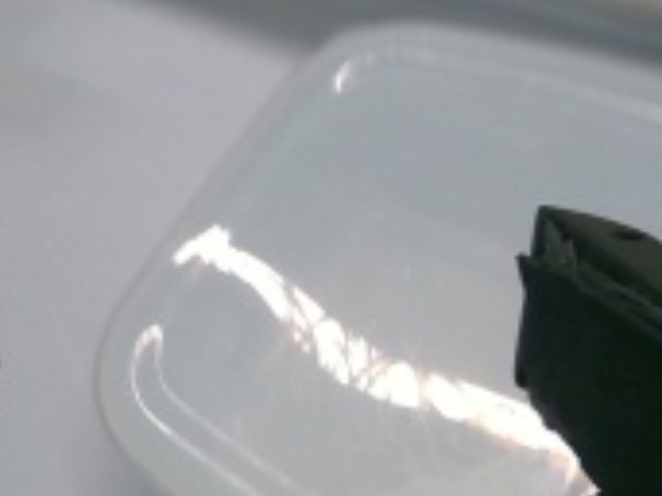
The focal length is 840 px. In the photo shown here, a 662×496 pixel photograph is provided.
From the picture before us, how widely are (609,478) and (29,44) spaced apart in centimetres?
33.1

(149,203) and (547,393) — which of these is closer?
(547,393)

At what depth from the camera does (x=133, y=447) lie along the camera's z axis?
171 millimetres

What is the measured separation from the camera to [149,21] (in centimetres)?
34.3

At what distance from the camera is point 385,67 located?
8.18 inches

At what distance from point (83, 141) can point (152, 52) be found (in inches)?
1.87

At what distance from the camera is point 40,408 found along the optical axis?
0.26 m

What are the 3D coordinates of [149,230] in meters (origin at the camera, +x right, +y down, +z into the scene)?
(-0.063, -0.006, 0.286)

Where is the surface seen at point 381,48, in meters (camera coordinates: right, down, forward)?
(0.012, -0.049, 0.209)

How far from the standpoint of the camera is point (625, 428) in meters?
0.09

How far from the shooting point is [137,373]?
179mm

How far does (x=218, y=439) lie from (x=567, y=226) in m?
0.09

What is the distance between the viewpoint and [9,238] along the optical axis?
0.30 metres

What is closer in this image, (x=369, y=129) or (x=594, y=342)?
(x=594, y=342)

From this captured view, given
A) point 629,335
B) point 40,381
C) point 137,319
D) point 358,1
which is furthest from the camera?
point 358,1

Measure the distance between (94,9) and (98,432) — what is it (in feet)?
0.64

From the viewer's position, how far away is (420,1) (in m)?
0.31

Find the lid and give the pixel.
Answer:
(466, 315)
